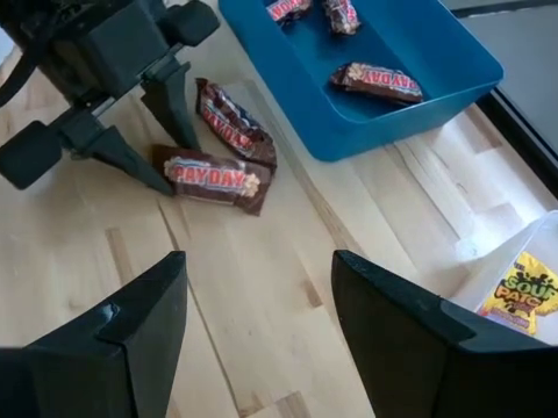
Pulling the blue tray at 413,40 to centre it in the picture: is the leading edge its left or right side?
Left
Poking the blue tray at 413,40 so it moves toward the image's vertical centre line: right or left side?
Right
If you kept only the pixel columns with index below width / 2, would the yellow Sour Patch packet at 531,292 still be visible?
No
